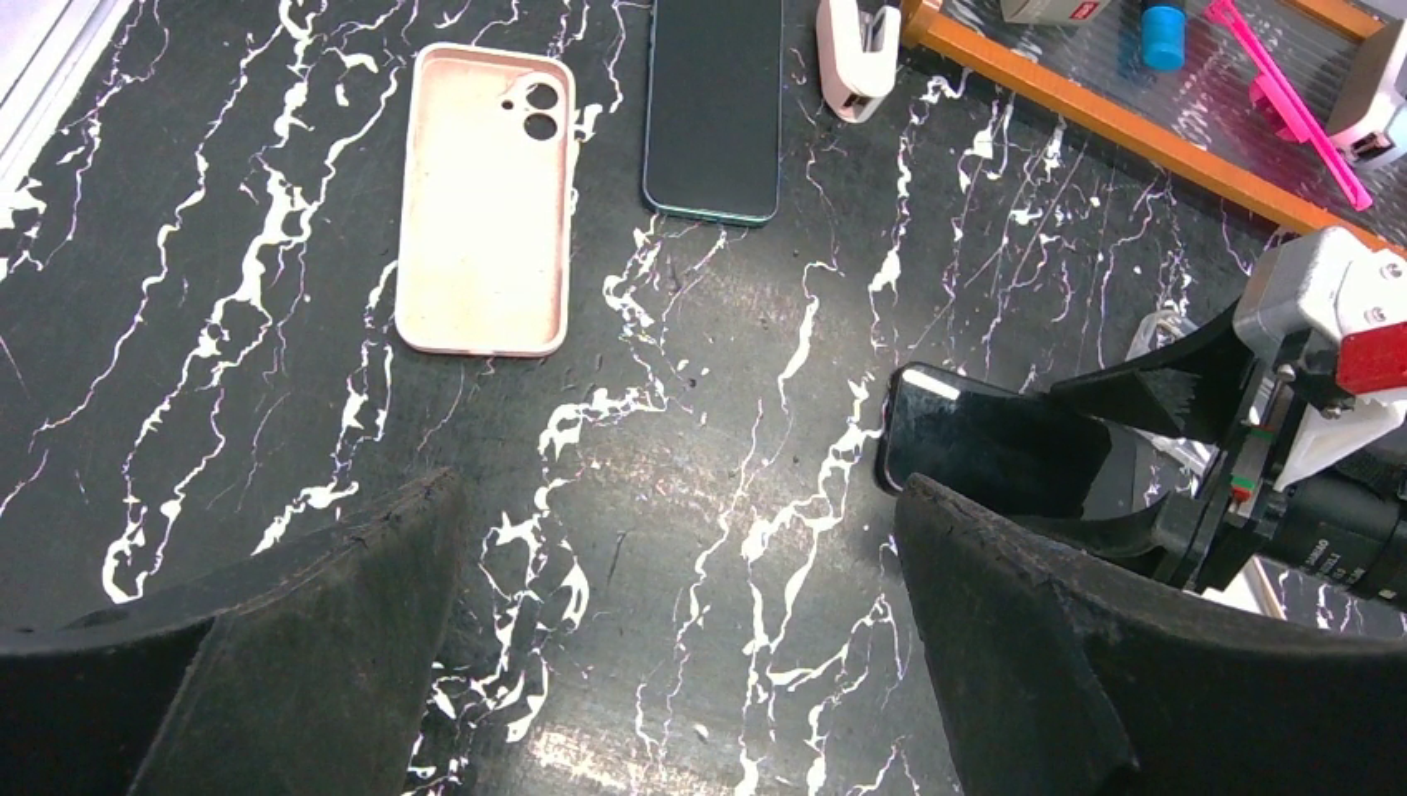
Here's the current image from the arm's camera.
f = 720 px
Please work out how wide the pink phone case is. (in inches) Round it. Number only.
3
